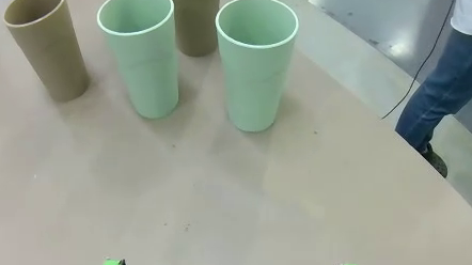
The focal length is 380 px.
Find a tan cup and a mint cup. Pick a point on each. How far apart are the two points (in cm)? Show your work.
Tan cup: pixel (51, 55), depth ≈ 46.7 cm
Mint cup: pixel (255, 27), depth ≈ 43.9 cm
Gap across the image ≈ 26.4 cm
Depth gap = 46.7 - 43.9 = 2.8 cm
Straight-line distance = sqrt(gap across the image^2 + depth gap^2) = sqrt(26.4^2 + 2.8^2) = 26.5 cm
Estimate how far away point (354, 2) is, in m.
2.011
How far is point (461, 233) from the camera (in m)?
0.410
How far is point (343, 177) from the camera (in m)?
0.463
